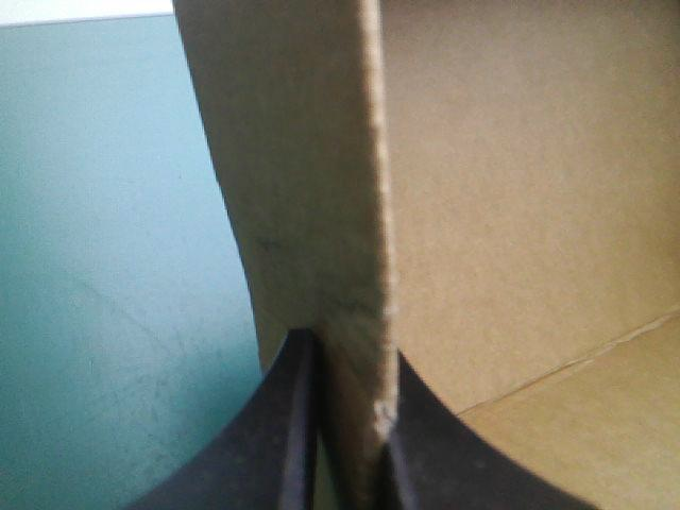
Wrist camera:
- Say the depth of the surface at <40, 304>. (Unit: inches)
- Roughly 13.8 inches from the viewpoint.
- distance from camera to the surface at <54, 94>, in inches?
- Close to 17.4 inches.
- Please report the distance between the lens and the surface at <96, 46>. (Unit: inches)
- It's roughly 19.0 inches from the lens.
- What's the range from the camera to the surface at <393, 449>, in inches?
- That's 2.8 inches.
